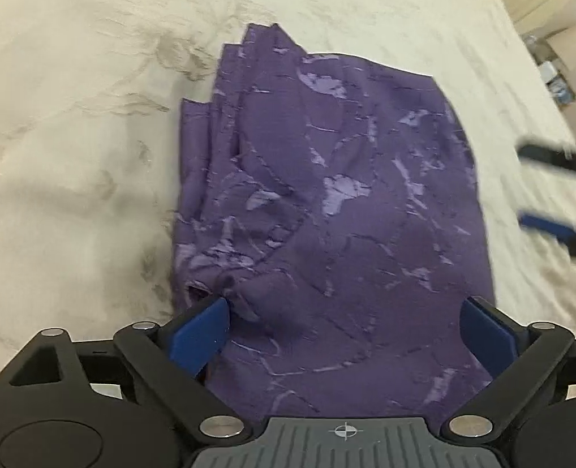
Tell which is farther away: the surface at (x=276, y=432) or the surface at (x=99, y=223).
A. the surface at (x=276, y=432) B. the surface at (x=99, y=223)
B
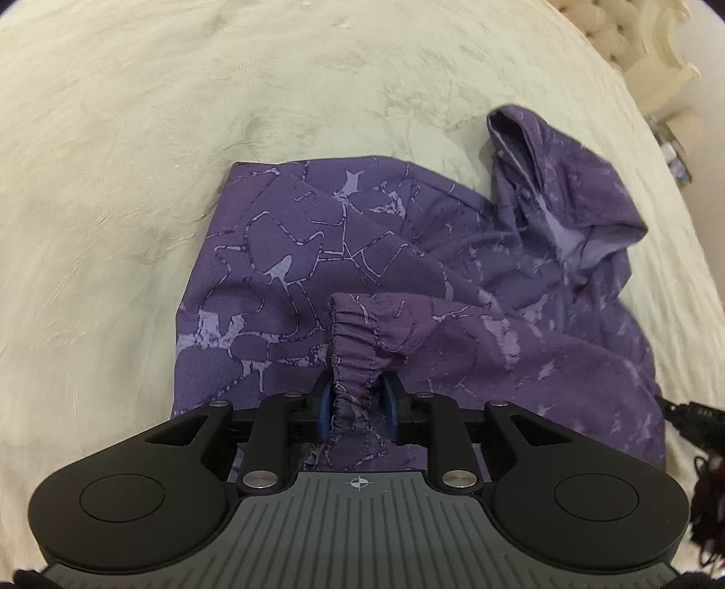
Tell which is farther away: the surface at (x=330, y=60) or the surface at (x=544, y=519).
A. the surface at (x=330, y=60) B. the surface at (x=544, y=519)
A
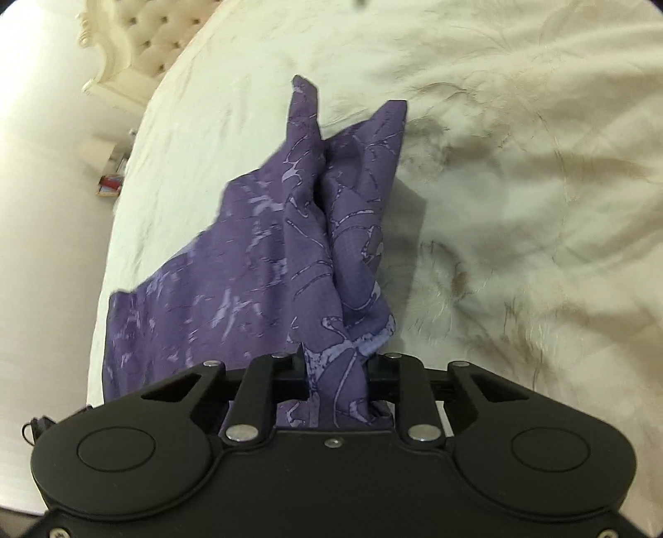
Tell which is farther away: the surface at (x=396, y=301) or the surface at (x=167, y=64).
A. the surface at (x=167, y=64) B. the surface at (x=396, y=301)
A
